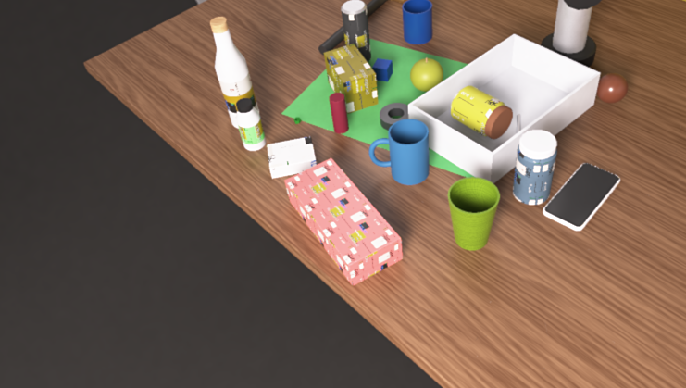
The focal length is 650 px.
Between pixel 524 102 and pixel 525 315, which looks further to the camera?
pixel 524 102

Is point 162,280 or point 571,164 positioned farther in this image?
point 162,280

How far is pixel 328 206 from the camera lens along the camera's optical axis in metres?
1.074

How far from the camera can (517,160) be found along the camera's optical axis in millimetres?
1055

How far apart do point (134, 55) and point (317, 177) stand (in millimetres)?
699

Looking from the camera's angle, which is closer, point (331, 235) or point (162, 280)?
point (331, 235)

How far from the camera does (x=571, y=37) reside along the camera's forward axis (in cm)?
129.0

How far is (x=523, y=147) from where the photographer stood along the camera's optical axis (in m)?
1.022

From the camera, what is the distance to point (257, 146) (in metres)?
1.268

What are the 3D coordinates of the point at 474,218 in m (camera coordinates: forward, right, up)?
(0.973, 0.197, -0.036)

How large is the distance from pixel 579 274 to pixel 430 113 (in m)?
0.428

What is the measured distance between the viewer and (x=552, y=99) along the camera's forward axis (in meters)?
1.273

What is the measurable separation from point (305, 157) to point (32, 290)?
1.318 m

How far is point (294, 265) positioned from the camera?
202.0 centimetres

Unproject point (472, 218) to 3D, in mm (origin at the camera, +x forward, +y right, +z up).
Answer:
(974, 195, -36)

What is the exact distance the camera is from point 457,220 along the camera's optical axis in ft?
3.277

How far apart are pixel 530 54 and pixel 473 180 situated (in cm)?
42.0

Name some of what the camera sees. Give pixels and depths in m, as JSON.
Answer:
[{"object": "ball", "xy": [612, 88], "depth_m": 1.212}, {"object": "phone", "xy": [581, 196], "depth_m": 1.087}, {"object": "jar", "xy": [534, 167], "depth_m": 1.028}, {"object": "bottle", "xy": [230, 68], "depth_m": 1.220}]
